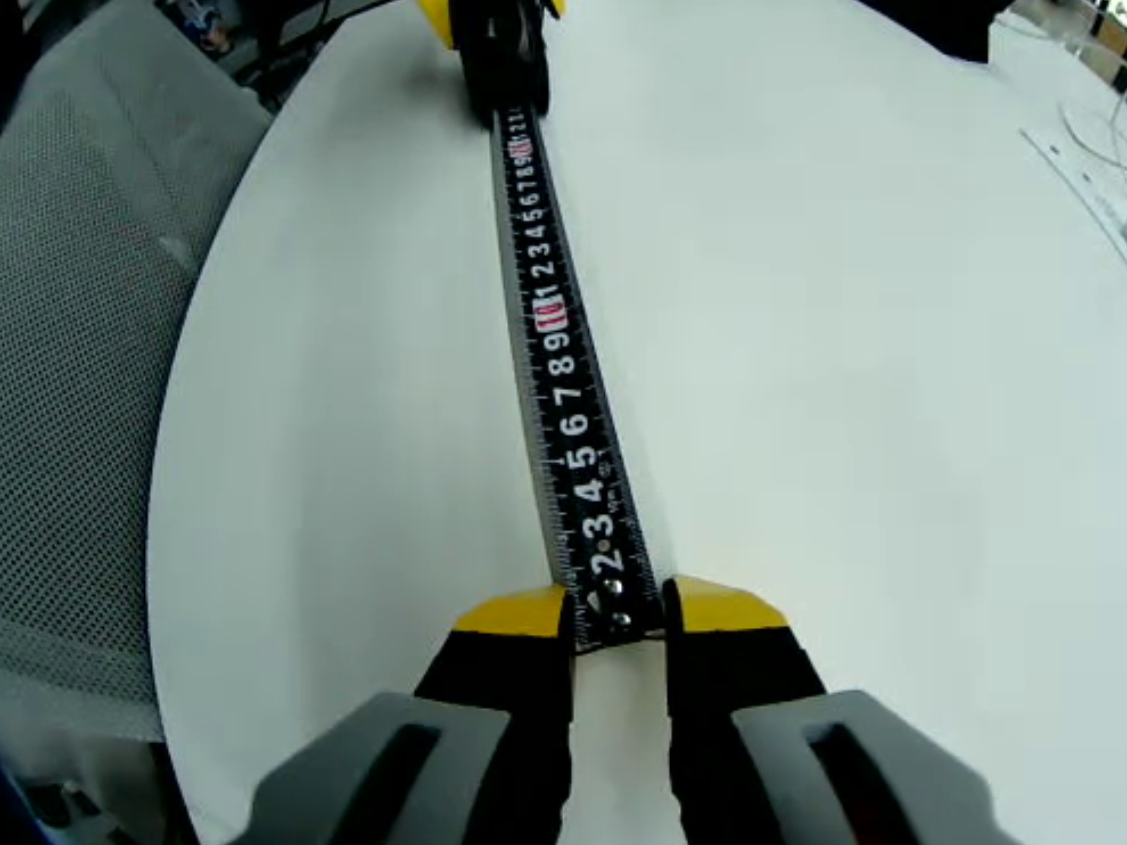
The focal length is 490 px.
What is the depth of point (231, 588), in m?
0.12
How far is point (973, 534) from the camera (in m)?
0.12
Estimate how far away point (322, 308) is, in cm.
18.0
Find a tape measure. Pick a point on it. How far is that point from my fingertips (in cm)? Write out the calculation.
Where the fingertips would meet: pixel (620, 579), depth: about 12.5 cm
Tape measure: pixel (583, 495), depth: about 13.0 cm
Forward = object depth - fingertip depth = 13.0 - 12.5 = 0.5 cm
Right of the fingertips: about -1.0 cm
Down from the fingertips: about -2.4 cm
Total distance = sqrt(forward^2 + right^2 + down^2) = sqrt(0.5^2 + (-1.0)^2 + (-2.4)^2) = 2.6 cm
